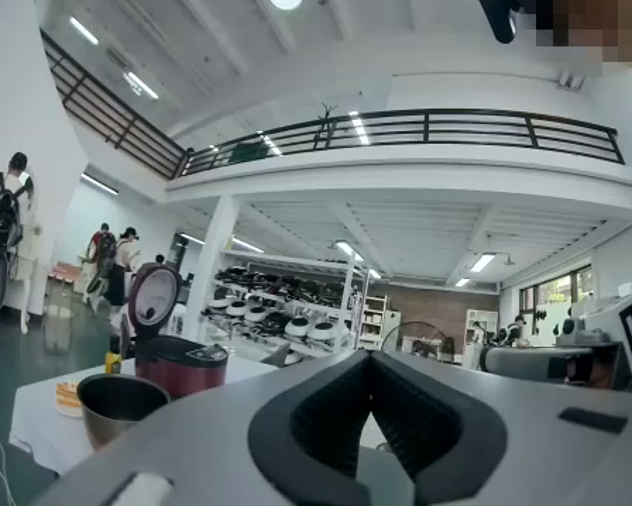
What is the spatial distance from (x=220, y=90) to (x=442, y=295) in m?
9.238

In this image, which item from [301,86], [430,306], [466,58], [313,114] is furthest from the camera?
[430,306]

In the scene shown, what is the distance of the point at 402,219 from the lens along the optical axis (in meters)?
3.057

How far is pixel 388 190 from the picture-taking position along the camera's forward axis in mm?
1997

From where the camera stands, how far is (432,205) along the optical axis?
245.0cm

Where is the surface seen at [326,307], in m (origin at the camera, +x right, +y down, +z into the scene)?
(0.091, 0.525, 2.014)

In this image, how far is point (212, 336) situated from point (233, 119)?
6.108 meters

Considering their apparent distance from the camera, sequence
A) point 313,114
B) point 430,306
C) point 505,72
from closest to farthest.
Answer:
point 505,72
point 313,114
point 430,306

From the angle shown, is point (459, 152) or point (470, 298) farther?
point (470, 298)

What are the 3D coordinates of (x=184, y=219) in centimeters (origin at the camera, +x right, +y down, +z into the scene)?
(-385.4, -94.2, 594.8)

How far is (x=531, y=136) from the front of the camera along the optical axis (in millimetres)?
1486

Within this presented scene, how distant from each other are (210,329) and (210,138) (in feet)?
22.394

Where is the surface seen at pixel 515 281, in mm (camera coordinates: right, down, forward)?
(5404, 844, 4259)

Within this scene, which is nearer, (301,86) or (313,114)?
(301,86)

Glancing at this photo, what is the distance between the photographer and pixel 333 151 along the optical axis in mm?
2272

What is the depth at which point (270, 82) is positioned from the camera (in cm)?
422.8

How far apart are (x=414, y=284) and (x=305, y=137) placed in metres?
5.483

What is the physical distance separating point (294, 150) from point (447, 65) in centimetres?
298.8

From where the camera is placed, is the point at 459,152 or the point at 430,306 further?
the point at 430,306

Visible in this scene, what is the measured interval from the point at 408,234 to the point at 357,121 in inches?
81.64

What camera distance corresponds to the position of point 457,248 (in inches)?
138.62

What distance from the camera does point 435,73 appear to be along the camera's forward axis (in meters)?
2.479

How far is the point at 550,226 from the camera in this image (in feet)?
6.415
